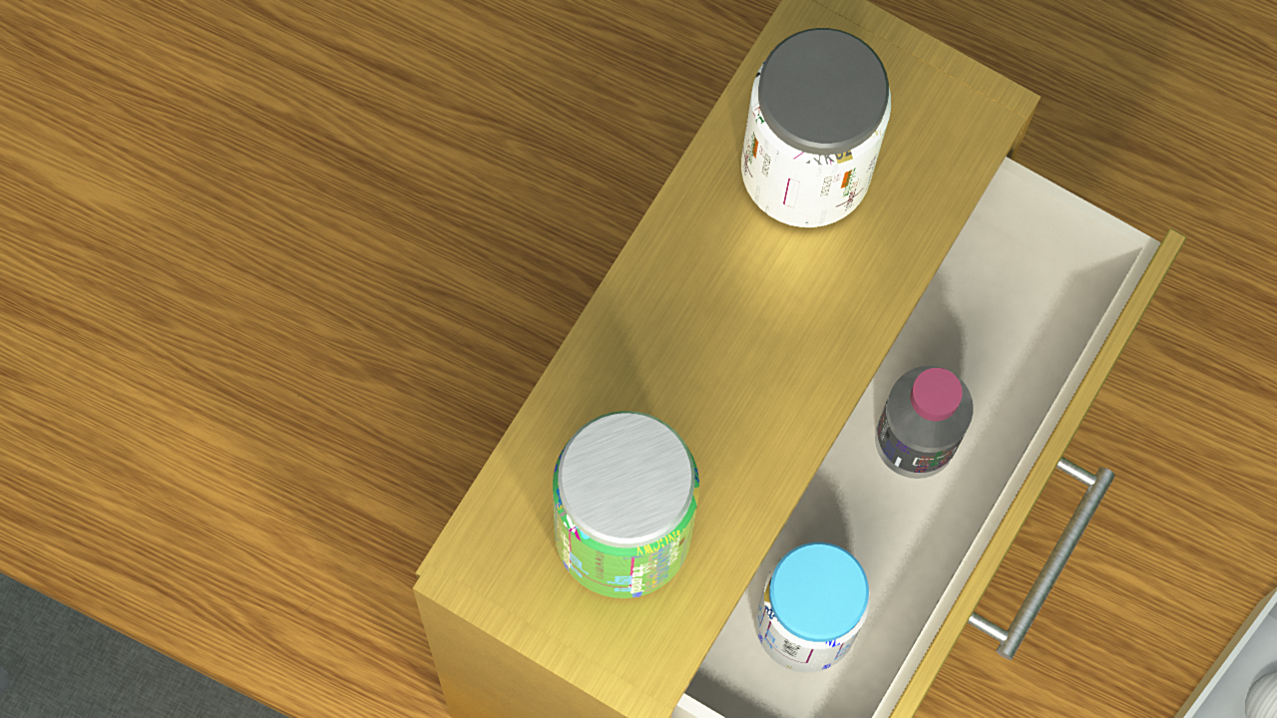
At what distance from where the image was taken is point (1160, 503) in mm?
2008

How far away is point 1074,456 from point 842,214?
51.2cm

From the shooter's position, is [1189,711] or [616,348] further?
[1189,711]

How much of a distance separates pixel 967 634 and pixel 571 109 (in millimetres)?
516

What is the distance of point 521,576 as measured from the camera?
1524 millimetres

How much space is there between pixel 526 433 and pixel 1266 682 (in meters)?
0.669

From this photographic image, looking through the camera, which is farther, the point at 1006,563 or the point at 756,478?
the point at 1006,563

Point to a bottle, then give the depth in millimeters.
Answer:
(923,422), 1607 millimeters

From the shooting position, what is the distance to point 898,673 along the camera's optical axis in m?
1.555

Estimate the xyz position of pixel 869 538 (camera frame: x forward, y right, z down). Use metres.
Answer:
(1.679, 0.147, 0.114)

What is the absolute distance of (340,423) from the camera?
2.013 meters

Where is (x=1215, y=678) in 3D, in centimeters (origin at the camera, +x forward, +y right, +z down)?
(189.3, 41.4, 22.9)

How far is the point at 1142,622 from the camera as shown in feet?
6.498

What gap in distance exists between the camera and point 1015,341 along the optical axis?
172.0cm

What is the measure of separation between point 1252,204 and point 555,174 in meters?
0.550

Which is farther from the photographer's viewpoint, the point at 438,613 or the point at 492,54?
the point at 492,54

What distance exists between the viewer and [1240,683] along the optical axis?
196.6 cm

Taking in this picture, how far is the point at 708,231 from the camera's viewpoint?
1.588m
